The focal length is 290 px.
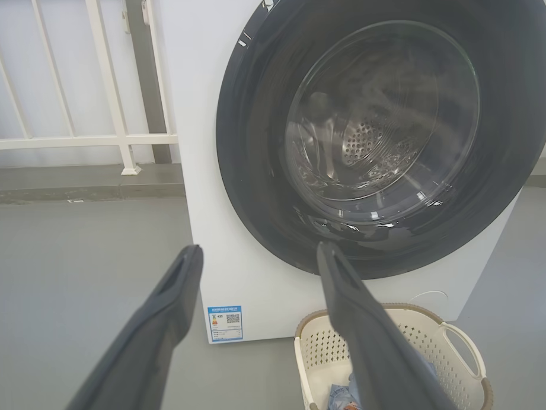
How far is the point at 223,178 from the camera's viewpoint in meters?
0.397

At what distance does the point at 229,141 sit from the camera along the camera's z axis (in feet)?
1.217

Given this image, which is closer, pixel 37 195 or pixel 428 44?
pixel 428 44

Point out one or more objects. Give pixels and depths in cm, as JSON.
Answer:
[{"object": "white railing", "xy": [32, 142], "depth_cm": 101.7}]

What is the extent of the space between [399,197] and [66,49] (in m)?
1.099

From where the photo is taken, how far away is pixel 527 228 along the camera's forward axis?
106.0cm

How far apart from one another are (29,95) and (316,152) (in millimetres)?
1063

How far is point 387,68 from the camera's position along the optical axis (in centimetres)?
41.6

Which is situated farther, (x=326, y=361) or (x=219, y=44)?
(x=326, y=361)

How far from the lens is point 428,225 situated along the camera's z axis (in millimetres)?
489

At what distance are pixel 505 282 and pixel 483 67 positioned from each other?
2.262ft

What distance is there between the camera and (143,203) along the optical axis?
109.3 cm

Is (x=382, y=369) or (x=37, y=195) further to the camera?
(x=37, y=195)

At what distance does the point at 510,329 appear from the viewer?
26.52 inches

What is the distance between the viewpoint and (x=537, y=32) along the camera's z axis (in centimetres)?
34.2

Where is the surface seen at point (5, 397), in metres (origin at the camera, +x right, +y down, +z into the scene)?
(-0.479, 0.346, 0.498)

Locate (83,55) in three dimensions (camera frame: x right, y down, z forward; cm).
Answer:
(-62.8, -49.5, 93.6)

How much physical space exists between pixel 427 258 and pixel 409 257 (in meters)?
0.034
